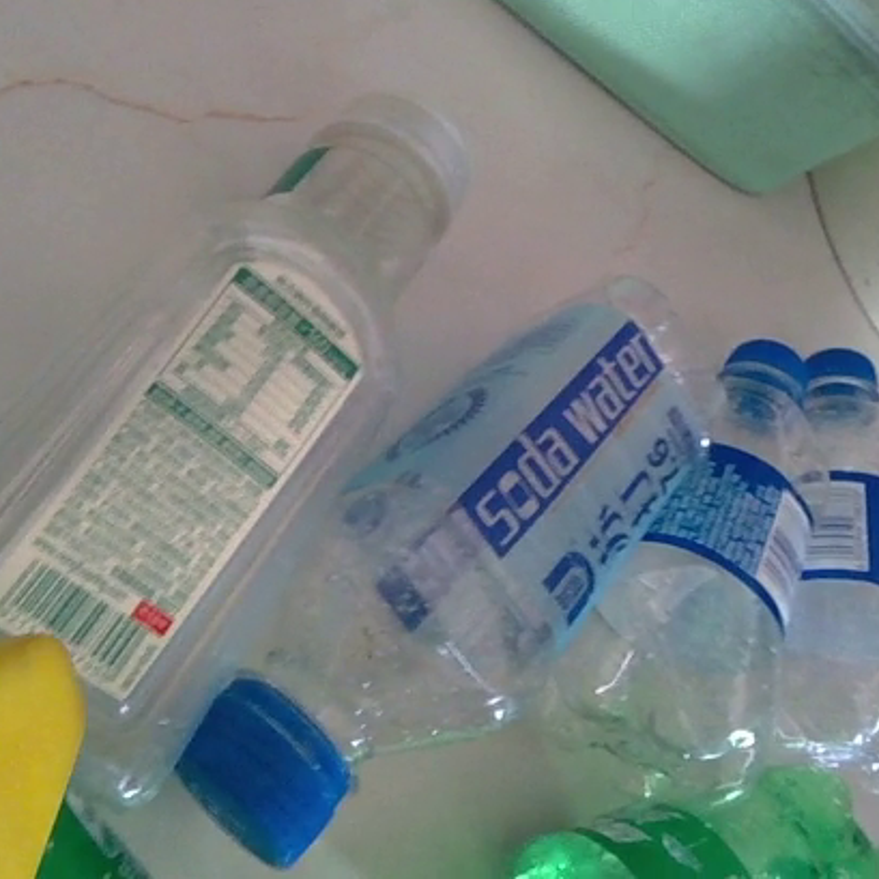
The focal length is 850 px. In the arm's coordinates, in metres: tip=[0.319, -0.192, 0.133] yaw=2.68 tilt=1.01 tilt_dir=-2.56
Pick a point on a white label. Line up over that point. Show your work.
White label: pixel (112, 566)
Where the gripper would land: (221, 683)
Offset right in the image ≈ -0.028 m
Offset up in the image ≈ 0.015 m
Image right, in the arm's axes = (cos(yaw), sin(yaw)) = (cos(2.68), sin(2.68)) = (-0.895, 0.445)
Image up, in the arm's axes = (-sin(yaw), cos(yaw)) = (-0.445, -0.895)
Move = offset right × image right + offset up × image up = -0.028 × (-0.895, 0.445) + 0.015 × (-0.445, -0.895) = (0.018, -0.026) m
Goal = tip + move = (0.319, -0.192) + (0.018, -0.026) = (0.337, -0.218) m
Distance to move = √(0.018² + (-0.026)²) = 0.032 m
Lined up already (within 0.02 m)? 0.032 ≥ 0.02, so no
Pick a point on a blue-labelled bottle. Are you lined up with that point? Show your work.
Blue-labelled bottle: pixel (862, 632)
Where the gripper would land: (221, 683)
Offset right in the image ≈ 0.187 m
Offset up in the image ≈ 0.013 m
Image right, in the arm's axes = (cos(yaw), sin(yaw)) = (cos(2.68), sin(2.68)) = (-0.895, 0.445)
Image up, in the arm's axes = (-sin(yaw), cos(yaw)) = (-0.445, -0.895)
Move = offset right × image right + offset up × image up = 0.187 × (-0.895, 0.445) + 0.013 × (-0.445, -0.895) = (-0.173, 0.072) m
Goal = tip + move = (0.319, -0.192) + (-0.173, 0.072) = (0.146, -0.120) m
Distance to move = √((-0.173)² + 0.072²) = 0.187 m
Lined up (within 0.02 m)? 0.187 ≥ 0.02, so no
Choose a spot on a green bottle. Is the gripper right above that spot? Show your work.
Green bottle: pixel (791, 826)
Where the gripper would land: (221, 683)
Offset right in the image ≈ 0.149 m
Offset up in the image ≈ -0.035 m
Image right, in the arm's axes = (cos(yaw), sin(yaw)) = (cos(2.68), sin(2.68)) = (-0.895, 0.445)
Image up, in the arm's axes = (-sin(yaw), cos(yaw)) = (-0.445, -0.895)
Move = offset right × image right + offset up × image up = 0.149 × (-0.895, 0.445) + (-0.035) × (-0.445, -0.895) = (-0.118, 0.098) m
Goal = tip + move = (0.319, -0.192) + (-0.118, 0.098) = (0.201, -0.094) m
Distance to move = √((-0.118)² + 0.098²) = 0.153 m
Lined up (within 0.02 m)? 0.153 ≥ 0.02, so no
